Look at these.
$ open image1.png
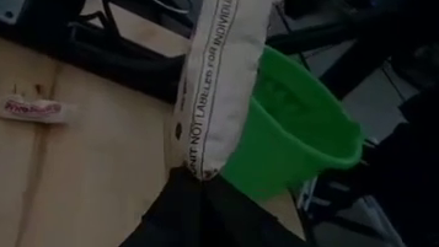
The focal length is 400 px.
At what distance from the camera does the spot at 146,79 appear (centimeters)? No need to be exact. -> 50 cm
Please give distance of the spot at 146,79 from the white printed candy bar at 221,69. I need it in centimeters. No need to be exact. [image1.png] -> 40 cm
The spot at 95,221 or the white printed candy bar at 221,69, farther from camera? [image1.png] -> the spot at 95,221
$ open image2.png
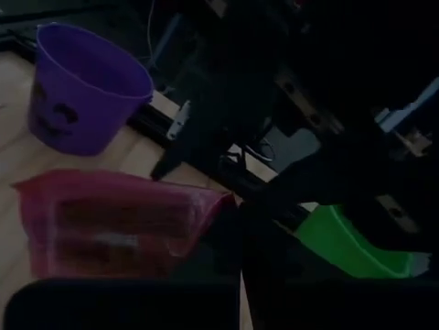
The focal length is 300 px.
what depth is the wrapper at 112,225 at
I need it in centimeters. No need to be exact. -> 12 cm
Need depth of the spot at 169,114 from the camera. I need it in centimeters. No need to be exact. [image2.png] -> 62 cm
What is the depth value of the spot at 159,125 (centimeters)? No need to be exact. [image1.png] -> 48 cm
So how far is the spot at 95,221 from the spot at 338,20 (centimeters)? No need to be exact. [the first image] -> 36 cm
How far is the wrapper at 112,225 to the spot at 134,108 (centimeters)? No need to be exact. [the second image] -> 29 cm
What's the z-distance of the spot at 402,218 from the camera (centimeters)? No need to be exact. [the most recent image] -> 15 cm
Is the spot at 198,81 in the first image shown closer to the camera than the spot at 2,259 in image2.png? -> yes
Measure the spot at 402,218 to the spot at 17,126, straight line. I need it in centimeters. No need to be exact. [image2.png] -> 42 cm
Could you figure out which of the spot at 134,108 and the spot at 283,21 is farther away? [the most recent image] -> the spot at 134,108
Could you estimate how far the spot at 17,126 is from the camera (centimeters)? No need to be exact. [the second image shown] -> 37 cm
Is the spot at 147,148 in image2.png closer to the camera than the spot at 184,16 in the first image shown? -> yes
